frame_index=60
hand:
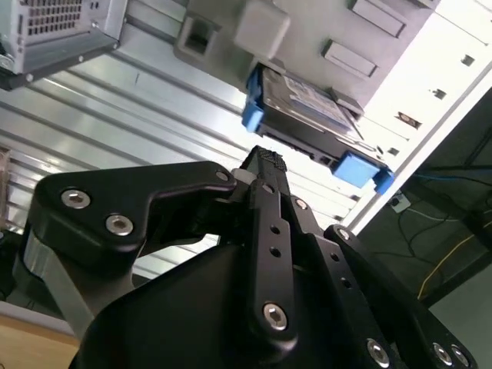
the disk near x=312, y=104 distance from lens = 24.9cm
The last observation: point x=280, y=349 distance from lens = 6.1cm
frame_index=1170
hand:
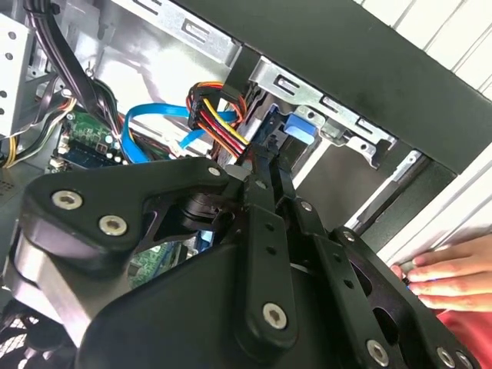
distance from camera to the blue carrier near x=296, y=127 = 15.9cm
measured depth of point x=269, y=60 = 13.5cm
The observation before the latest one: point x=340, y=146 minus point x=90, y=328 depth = 15.4cm
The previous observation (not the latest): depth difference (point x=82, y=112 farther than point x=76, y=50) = 12.2cm
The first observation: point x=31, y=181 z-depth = 42.6cm
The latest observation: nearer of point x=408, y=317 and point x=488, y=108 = Point x=408, y=317
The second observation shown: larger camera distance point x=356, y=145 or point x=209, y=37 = Point x=356, y=145
